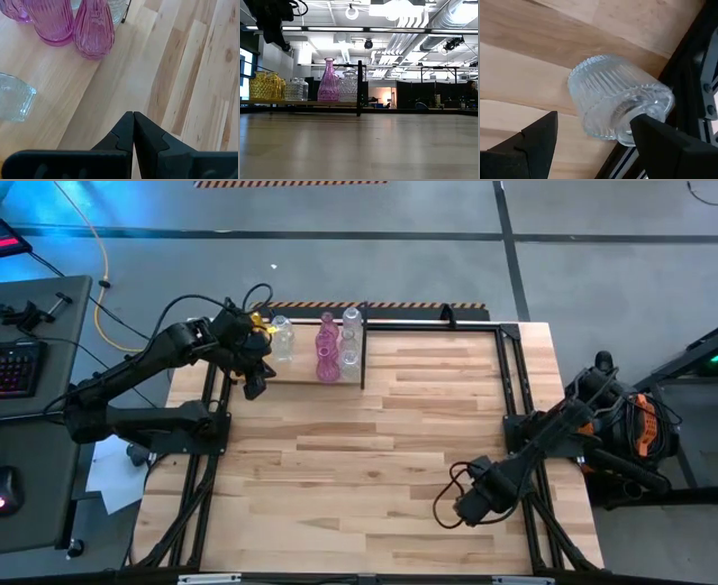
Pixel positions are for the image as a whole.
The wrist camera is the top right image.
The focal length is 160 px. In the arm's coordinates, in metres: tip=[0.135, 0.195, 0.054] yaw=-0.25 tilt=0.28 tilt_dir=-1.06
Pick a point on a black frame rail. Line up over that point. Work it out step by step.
Black frame rail: at (710, 64)
Going straight down, the gripper lands at: (592, 108)
Offset right in the picture ≈ 0.127 m
Offset up in the picture ≈ 0.013 m
Picture right, in the arm's axes = (cos(yaw), sin(yaw)) = (cos(-0.25), sin(-0.25)) = (0.969, -0.247)
Picture up, in the arm's axes = (-sin(yaw), cos(yaw)) = (0.247, 0.969)
Move = offset right * picture right + offset up * picture up = 0.127 * (0.969, -0.247) + 0.013 * (0.247, 0.969) = (0.126, -0.019) m
Target = tip + move = (0.135, 0.195) + (0.126, -0.019) = (0.261, 0.176) m
Distance to move = sqrt(0.126^2 + (-0.019)^2) = 0.127 m
Lined up already (within 0.02 m)? 0.127 >= 0.02, so no
